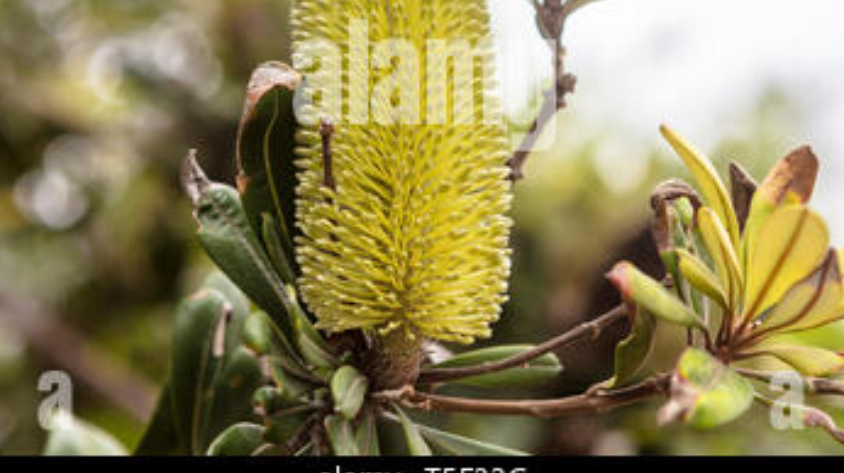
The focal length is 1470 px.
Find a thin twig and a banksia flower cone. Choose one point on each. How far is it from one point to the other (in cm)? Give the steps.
Thin twig: at (530, 405), depth: about 39.8 cm
Banksia flower cone: at (393, 108), depth: about 39.8 cm
Difference across the image: about 8.9 cm
Depth difference = 39.8 - 39.8 = 0.0 cm
Distance = sqrt(difference across the image^2 + depth difference^2) = sqrt(8.9^2 + 0.0^2) = 8.9 cm
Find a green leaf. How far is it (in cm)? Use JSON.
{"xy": [269, 159], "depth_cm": 42.8}
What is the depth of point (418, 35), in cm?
40.0
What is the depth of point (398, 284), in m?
0.40
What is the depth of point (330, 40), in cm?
40.2
